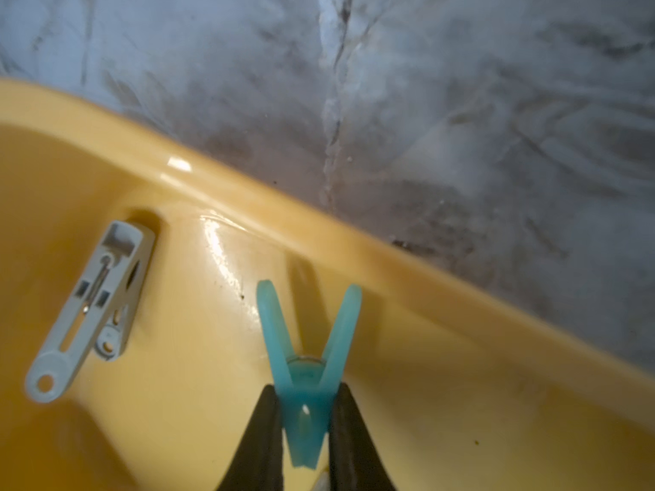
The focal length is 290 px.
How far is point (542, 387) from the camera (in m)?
0.100
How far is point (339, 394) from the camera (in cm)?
8.6
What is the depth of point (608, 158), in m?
0.091
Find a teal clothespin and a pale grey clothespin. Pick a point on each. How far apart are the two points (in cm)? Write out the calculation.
Teal clothespin: at (306, 402), depth ≈ 8.2 cm
Pale grey clothespin: at (97, 309), depth ≈ 9.3 cm
Offset across the image ≈ 7.1 cm
Depth offset = 9.3 − 8.2 = 1.1 cm
Distance = √(offset across the image² + depth offset²) = √(7.1² + 1.1²) = 7.2 cm
